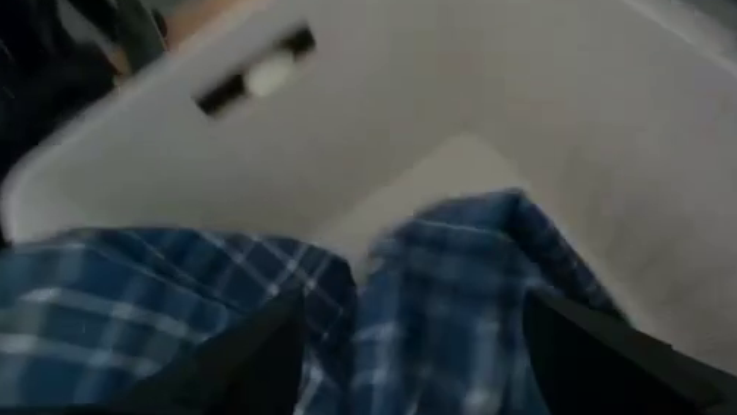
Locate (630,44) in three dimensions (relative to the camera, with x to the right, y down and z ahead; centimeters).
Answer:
(11.4, -7.1, 20.8)

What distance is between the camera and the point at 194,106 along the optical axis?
0.264 m

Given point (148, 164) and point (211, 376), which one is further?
point (148, 164)

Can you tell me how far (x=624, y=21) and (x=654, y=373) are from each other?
19.1 cm

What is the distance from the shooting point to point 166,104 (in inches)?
10.04

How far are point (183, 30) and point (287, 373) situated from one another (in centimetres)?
59.5

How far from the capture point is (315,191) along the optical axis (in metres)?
0.363

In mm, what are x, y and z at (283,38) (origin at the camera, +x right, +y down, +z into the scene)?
(-47, -93, 266)

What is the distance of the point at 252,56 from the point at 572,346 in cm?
23.3

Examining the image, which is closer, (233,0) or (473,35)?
(473,35)

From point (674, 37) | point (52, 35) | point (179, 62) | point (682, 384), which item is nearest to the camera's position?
point (682, 384)

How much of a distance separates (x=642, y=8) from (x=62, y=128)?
1.130 feet

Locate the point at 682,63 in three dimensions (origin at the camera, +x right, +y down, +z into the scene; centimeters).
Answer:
(12.5, -5.7, 19.1)

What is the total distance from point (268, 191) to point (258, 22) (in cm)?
11.9

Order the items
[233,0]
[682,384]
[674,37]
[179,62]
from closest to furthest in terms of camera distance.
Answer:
[682,384]
[674,37]
[179,62]
[233,0]

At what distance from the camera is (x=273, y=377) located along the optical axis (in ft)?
0.262

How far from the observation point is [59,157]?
24.4 centimetres

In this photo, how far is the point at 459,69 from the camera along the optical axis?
34.6 cm

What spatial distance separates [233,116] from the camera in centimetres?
28.0

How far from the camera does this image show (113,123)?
24.5cm

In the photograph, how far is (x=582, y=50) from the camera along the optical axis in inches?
9.41

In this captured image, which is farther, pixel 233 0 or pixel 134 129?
pixel 233 0
